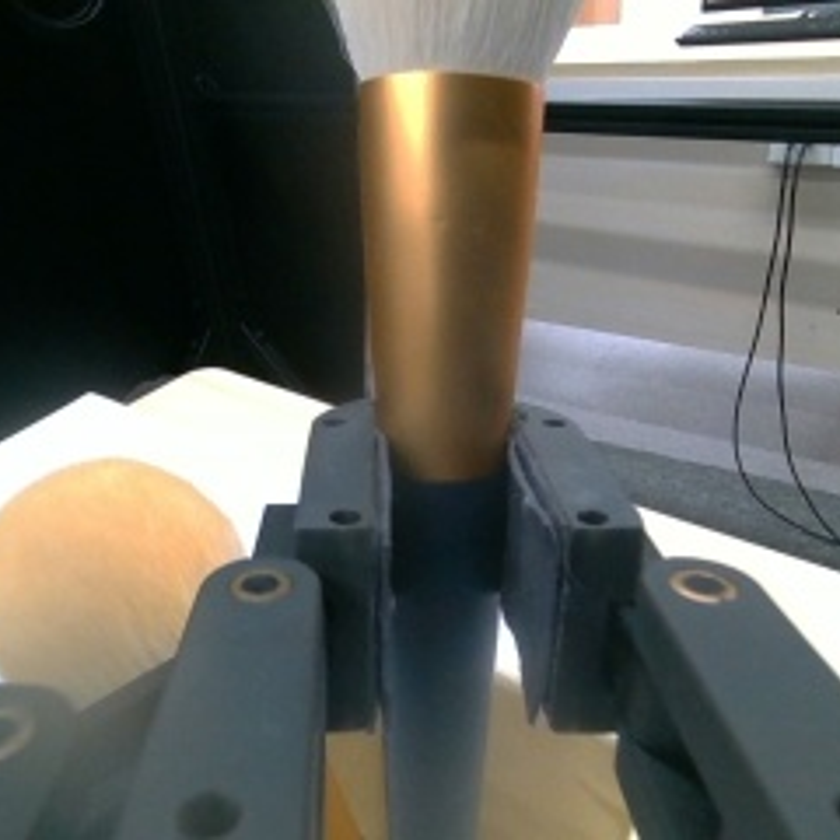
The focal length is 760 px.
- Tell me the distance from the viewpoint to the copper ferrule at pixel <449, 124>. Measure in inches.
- 3.1 in
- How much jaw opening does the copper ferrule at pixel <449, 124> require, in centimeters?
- 1.9 cm
